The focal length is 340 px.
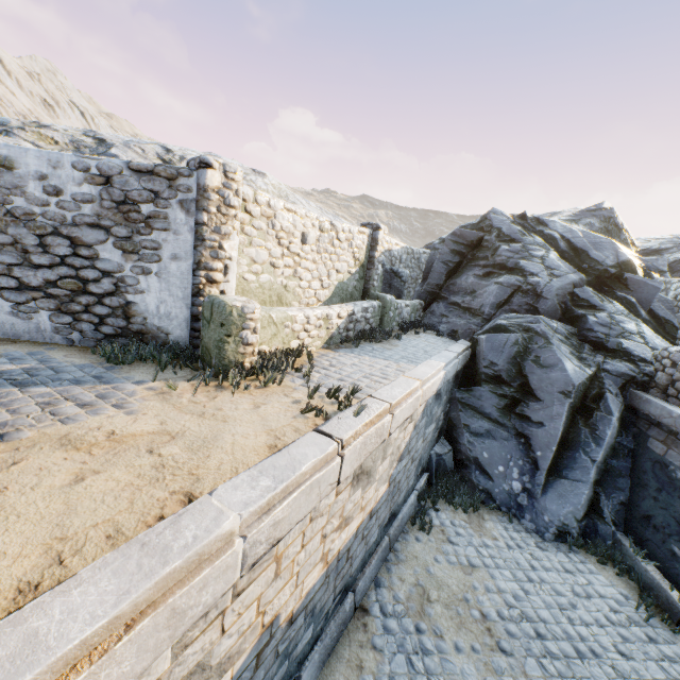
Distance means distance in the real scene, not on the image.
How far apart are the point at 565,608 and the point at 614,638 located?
2.26 feet

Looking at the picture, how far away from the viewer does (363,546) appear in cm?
545

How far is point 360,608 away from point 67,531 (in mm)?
4857

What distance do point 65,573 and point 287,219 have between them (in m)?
6.33

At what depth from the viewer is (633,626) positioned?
5809mm

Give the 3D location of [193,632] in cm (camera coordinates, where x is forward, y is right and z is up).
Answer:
(229, -98, -197)

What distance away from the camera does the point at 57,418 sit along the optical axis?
3520 mm

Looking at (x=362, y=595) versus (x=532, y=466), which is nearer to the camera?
(x=362, y=595)

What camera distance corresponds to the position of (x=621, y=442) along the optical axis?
806 centimetres

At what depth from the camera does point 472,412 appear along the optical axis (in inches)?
358

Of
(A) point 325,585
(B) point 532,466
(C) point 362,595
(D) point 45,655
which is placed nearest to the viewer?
(D) point 45,655

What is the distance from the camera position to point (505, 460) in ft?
28.0

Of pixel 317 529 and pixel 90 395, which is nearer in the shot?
pixel 317 529

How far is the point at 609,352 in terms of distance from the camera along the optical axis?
8766 mm

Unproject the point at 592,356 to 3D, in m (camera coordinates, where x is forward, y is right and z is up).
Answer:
(8.77, 6.51, -0.42)

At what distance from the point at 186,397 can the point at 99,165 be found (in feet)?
12.3

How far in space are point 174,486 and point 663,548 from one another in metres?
9.05

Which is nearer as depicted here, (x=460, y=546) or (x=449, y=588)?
(x=449, y=588)

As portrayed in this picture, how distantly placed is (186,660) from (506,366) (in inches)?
349

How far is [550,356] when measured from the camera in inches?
339

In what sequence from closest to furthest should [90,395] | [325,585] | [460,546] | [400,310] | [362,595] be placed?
[90,395]
[325,585]
[362,595]
[460,546]
[400,310]

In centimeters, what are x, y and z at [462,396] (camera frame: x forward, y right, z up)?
(922, 333, -154)

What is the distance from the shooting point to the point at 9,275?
530 centimetres
